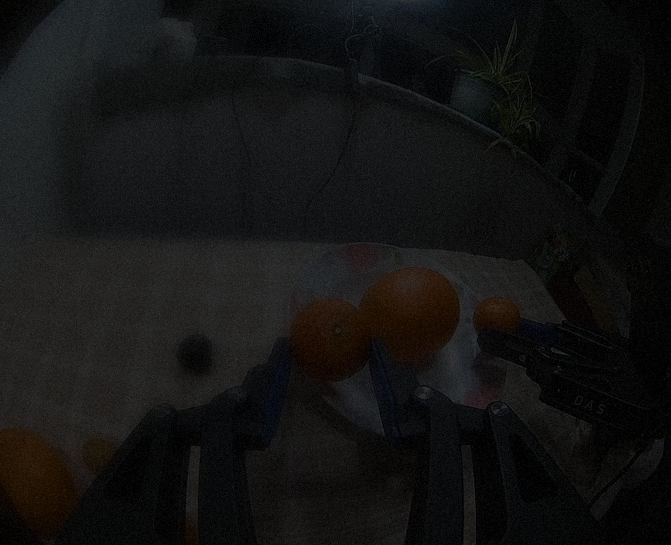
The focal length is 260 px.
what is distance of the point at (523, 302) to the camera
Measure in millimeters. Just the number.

296

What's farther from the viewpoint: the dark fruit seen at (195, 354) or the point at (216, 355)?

point at (216, 355)

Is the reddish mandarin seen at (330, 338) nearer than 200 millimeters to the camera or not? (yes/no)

yes

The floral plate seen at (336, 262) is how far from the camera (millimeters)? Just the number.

212

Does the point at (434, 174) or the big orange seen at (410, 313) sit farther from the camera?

point at (434, 174)

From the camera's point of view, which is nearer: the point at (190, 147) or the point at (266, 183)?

point at (190, 147)

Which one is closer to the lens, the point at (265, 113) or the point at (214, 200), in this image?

point at (265, 113)

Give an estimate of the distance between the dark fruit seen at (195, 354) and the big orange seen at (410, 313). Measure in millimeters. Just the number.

131

